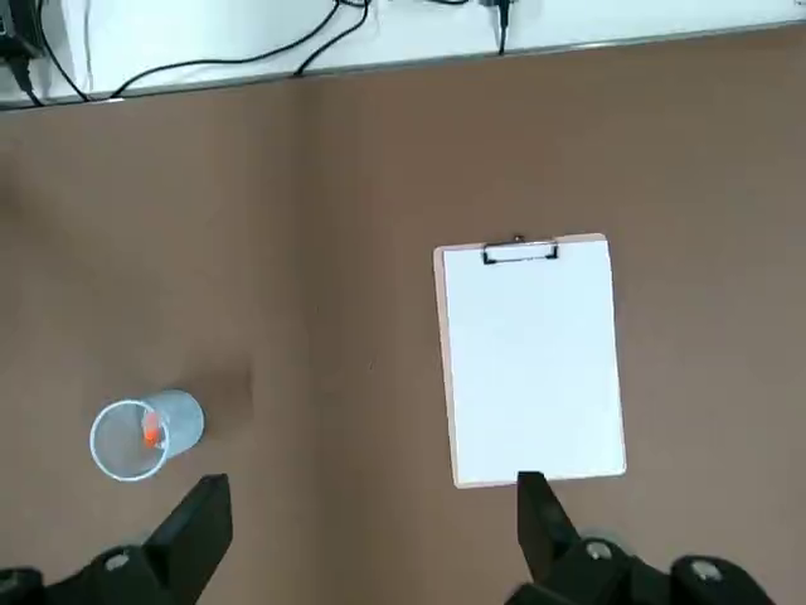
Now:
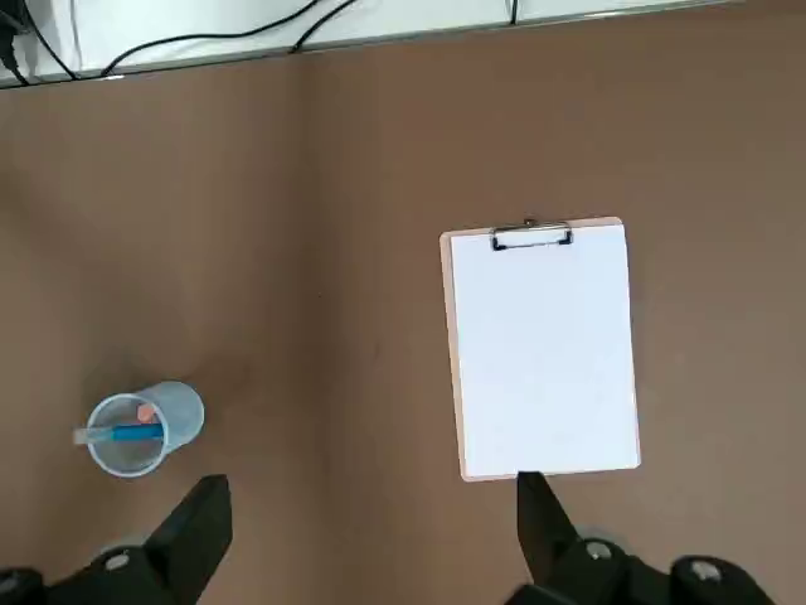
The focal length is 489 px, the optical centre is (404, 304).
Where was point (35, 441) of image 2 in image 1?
[37, 448]
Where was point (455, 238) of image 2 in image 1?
[447, 253]
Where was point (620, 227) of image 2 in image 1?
[604, 242]
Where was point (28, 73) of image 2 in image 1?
[42, 95]
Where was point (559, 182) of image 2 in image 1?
[546, 200]
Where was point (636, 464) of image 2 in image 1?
[622, 470]
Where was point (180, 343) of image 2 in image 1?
[182, 352]
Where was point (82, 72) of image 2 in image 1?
[93, 94]
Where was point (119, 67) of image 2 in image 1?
[128, 90]
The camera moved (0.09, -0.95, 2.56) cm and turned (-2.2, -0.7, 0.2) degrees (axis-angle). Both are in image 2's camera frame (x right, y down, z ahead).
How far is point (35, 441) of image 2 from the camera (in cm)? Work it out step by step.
Match in image 1: (37, 448)
Lens distortion: small
Corrected for the turn = (37, 448) rotated by (2.2, 0.7, -0.2) degrees = (50, 428)
Disparity in x = 50 − 35 = 15 px
Pixels from centre = 50 − 404 = -354 px
Depth = (focal length × move right − pixels from centre × move ahead) ÷ disparity = (489 × 0.09 − (-354) × 2.56) ÷ 15 = (44.01 − (-906.24)) ÷ 15 = 950.25 ÷ 15 = 63.4 cm
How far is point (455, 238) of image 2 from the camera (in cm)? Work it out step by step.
Match in image 1: (447, 253)
Lens distortion: small
Corrected for the turn = (447, 253) rotated by (2.2, 0.7, -0.2) degrees = (453, 234)
Disparity in y = 234 − 238 = -4 px, too small to triangulate
Estimated depth ≈ 59.9 cm
